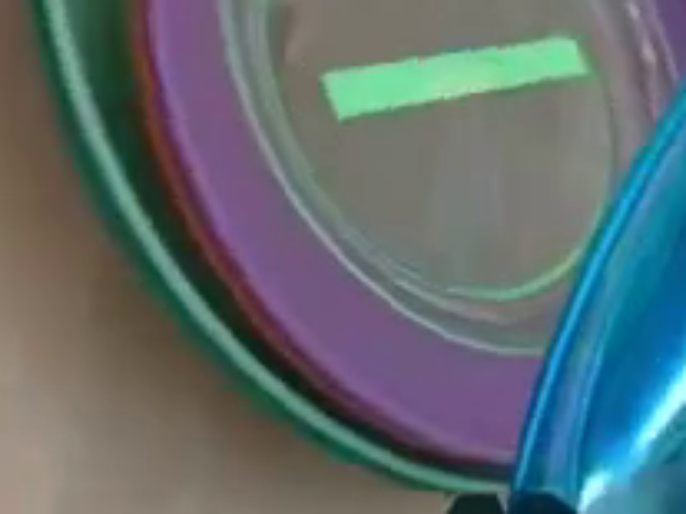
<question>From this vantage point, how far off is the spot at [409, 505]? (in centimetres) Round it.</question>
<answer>approximately 29 centimetres</answer>
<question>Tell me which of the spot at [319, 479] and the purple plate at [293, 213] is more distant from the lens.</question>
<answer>the spot at [319, 479]</answer>
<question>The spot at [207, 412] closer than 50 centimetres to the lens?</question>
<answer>yes</answer>
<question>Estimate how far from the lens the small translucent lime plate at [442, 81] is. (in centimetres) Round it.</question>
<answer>approximately 29 centimetres</answer>
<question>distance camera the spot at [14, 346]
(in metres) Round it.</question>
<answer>approximately 0.25 metres</answer>
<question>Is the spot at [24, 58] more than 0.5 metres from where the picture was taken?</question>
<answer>no</answer>
